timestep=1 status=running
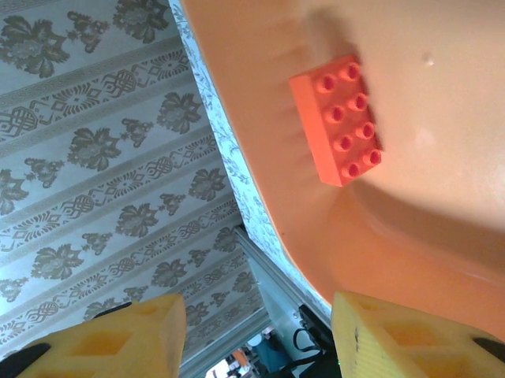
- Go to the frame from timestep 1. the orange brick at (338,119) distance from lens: 0.16m.
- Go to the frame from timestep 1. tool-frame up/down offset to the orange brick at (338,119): Up by 0.04m.
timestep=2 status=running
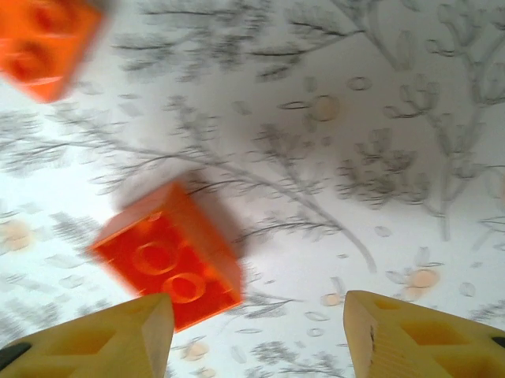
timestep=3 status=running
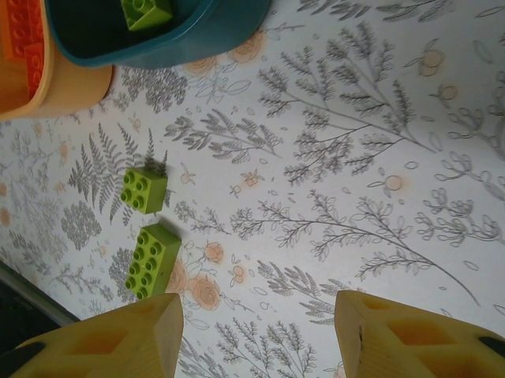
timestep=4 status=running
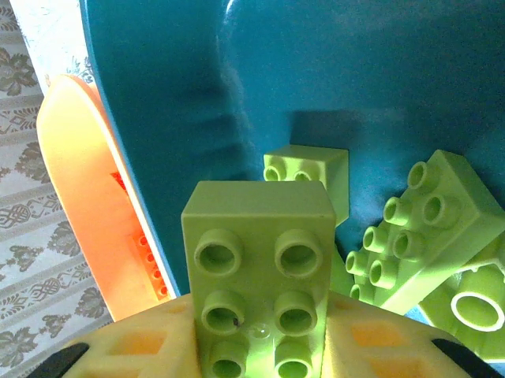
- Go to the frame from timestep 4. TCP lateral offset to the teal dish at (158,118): Left by 0.04m.
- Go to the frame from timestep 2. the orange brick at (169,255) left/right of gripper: Left.
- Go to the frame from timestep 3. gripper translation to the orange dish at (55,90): Left by 0.16m; up by 0.04m; forward by 0.19m.
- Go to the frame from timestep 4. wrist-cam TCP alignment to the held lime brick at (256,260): Left by 0.00m; up by 0.03m.
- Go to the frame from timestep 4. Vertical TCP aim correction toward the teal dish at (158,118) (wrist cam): Up.
